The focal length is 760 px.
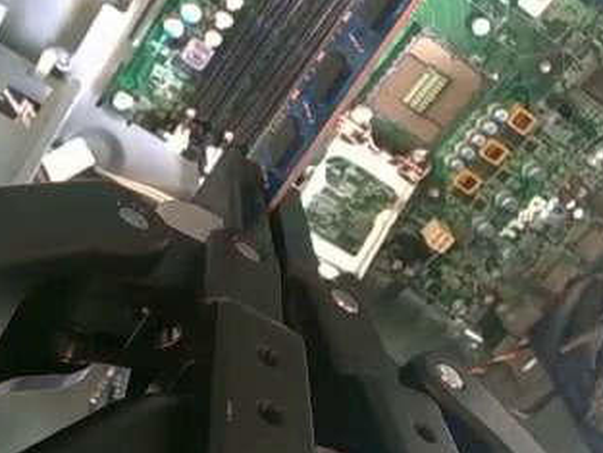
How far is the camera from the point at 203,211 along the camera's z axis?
0.13 meters

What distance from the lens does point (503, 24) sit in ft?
1.11

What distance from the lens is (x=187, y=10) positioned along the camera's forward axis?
0.32m

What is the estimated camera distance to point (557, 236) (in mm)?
393

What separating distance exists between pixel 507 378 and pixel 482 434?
28.5cm

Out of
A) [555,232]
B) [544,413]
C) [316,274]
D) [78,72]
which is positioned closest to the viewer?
[316,274]

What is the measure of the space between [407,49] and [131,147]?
0.14 metres

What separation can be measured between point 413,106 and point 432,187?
4.3 cm

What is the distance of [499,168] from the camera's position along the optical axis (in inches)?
14.65

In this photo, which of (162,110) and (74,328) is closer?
(74,328)

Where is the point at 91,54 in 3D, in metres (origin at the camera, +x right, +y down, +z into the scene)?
(-0.094, -0.077, 0.332)

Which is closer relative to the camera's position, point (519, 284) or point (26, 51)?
point (26, 51)

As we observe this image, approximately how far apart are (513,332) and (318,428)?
0.30 m

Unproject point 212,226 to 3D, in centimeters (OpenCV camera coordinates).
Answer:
(-1.5, 0.0, 12.5)

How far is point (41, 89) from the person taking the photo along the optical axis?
1.028ft

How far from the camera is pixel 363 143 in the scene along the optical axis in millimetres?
352

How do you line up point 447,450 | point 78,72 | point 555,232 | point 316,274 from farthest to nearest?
point 555,232 > point 78,72 > point 316,274 > point 447,450

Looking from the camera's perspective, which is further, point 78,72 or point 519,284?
point 519,284

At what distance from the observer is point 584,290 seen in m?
0.34

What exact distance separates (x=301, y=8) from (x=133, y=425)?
10.52 inches

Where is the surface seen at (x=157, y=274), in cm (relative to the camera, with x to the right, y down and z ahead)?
(-2.1, 0.7, 10.7)

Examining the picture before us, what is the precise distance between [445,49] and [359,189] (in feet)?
0.25

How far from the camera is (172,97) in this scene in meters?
0.34
